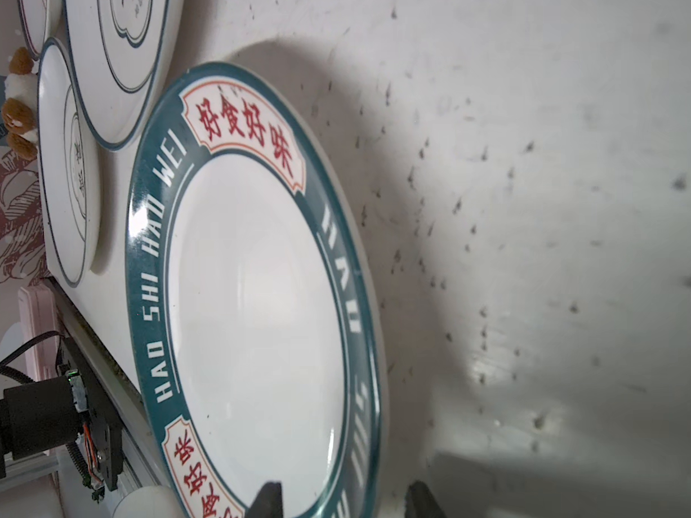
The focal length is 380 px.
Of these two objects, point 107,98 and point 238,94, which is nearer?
point 238,94

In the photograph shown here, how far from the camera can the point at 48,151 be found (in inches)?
14.31

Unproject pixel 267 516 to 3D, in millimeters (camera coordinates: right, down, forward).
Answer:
(-17, 51, 77)

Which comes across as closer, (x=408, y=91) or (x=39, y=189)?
(x=408, y=91)

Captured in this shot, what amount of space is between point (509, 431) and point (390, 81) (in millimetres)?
80

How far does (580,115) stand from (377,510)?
86mm

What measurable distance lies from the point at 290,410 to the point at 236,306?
0.154 feet

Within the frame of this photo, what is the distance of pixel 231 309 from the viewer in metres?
0.16

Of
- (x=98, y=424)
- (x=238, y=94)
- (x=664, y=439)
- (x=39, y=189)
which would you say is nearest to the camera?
(x=664, y=439)

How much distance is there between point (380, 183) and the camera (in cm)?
9.8

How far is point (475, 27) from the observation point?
0.257 ft

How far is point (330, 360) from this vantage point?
11.4cm

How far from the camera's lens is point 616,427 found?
0.07m

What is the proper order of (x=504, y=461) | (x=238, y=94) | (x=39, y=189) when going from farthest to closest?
1. (x=39, y=189)
2. (x=238, y=94)
3. (x=504, y=461)

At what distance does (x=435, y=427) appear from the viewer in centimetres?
9.3

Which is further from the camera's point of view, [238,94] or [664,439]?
[238,94]

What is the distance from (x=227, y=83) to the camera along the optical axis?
0.384 ft

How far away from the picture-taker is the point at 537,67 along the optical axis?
71 millimetres

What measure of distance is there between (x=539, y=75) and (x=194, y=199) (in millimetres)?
139

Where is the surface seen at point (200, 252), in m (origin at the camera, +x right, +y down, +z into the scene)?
(-0.065, -0.002, 0.169)

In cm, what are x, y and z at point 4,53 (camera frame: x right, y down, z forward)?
(-46.5, -26.1, 53.0)

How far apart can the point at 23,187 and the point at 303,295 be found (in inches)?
25.64

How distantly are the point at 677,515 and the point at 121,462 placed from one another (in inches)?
14.94
